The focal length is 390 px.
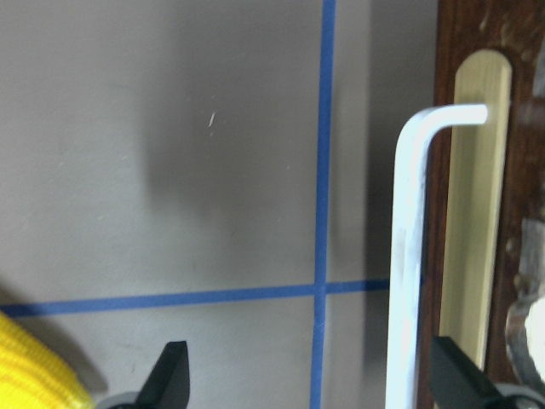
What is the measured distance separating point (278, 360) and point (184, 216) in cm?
14.3

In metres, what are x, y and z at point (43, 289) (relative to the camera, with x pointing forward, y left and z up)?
(0.275, 0.162, -0.058)

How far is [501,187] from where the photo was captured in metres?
0.163

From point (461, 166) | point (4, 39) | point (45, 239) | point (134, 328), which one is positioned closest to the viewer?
point (461, 166)

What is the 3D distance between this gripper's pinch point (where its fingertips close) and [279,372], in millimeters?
188

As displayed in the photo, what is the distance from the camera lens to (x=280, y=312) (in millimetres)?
319

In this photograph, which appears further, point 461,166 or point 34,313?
point 34,313

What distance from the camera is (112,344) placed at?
11.55 inches

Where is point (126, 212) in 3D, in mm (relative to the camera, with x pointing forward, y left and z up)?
(277, 104, -5)

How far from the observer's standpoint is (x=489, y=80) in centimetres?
16.2

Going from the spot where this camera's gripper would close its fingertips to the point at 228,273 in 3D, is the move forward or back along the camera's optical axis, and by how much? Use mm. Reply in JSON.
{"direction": "forward", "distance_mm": 143}

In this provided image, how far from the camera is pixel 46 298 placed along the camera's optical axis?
0.276m

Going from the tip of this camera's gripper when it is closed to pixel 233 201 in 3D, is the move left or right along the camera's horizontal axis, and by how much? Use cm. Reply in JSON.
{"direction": "left", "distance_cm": 4.3}

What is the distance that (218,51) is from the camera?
0.889ft

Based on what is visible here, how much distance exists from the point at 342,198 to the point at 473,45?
156 mm

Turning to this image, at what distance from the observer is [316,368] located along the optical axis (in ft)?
1.106

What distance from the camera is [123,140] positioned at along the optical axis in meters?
0.268

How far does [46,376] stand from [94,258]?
0.259 feet

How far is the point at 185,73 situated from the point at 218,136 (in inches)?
1.87

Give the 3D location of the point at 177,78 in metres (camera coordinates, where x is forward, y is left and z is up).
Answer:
(0.268, 0.066, 0.086)

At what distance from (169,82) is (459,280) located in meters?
0.214

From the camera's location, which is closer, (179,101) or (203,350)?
(179,101)

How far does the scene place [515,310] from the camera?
16.2 cm

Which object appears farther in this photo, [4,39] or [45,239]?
[45,239]

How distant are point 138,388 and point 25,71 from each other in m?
0.238

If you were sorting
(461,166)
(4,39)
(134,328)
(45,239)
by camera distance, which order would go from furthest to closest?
1. (134,328)
2. (45,239)
3. (4,39)
4. (461,166)

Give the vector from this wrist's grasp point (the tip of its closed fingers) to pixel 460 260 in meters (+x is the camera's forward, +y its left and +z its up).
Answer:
(0.023, -0.074, 0.032)
